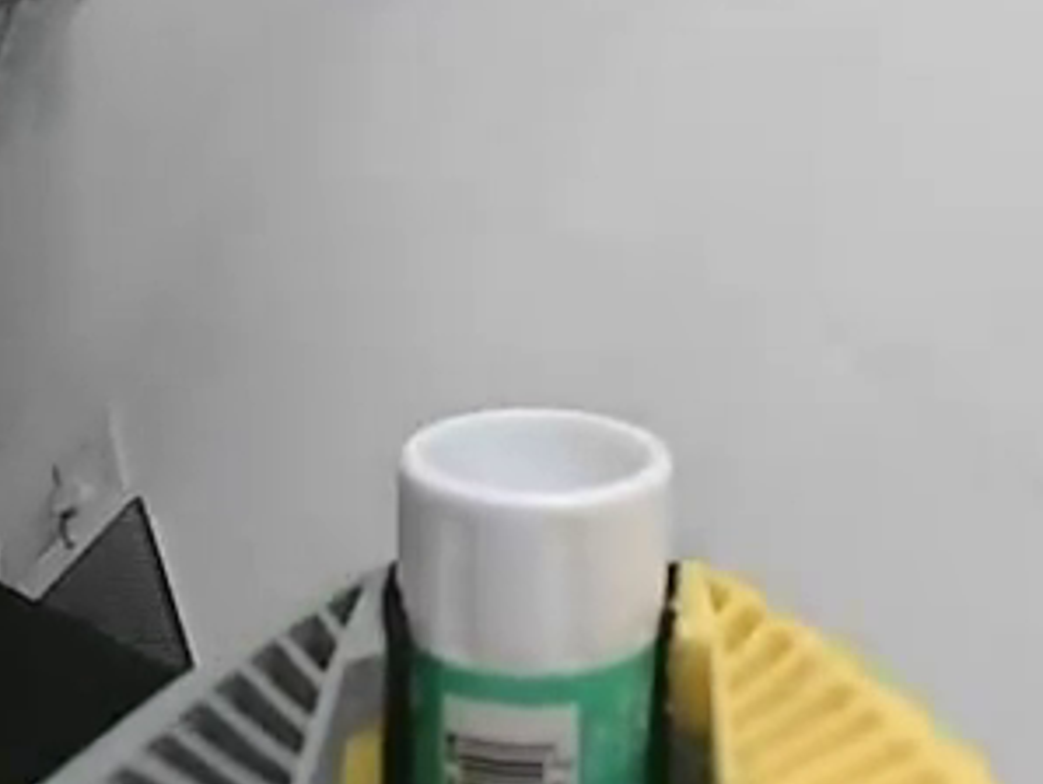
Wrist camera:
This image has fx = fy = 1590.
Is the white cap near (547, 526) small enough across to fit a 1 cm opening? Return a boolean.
False

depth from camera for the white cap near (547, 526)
11.7 cm.

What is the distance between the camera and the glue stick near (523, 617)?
11.8 cm.

